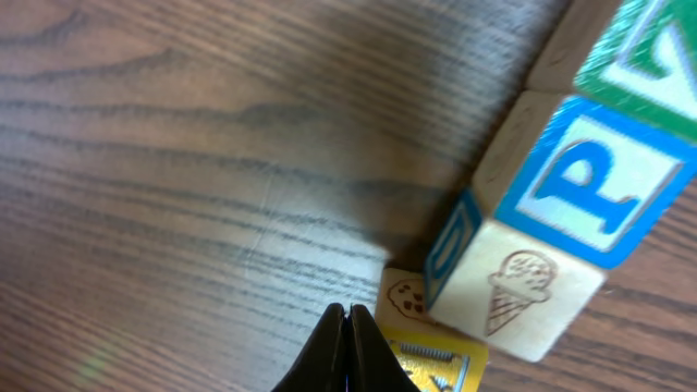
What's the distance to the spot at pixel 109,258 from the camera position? ~5.5 inches
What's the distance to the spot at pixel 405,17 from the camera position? ~3.8 inches
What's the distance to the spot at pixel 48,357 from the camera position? ~6.5 inches
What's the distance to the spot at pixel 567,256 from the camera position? ~3.1 inches
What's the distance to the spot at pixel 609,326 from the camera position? ~4.4 inches
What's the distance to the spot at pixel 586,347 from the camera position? ~4.6 inches
